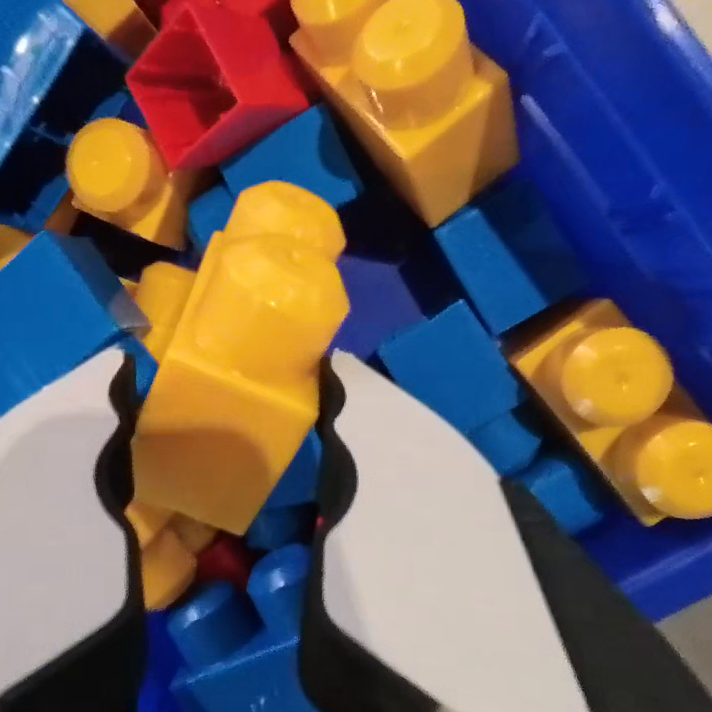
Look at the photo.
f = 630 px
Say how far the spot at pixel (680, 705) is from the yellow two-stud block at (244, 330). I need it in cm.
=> 7.9 cm
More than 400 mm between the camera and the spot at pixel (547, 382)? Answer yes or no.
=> No
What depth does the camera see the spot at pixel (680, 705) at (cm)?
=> 7.0 cm
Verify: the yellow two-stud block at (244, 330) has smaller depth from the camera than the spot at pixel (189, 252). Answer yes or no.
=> Yes
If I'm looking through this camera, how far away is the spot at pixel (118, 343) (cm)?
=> 18.4 cm
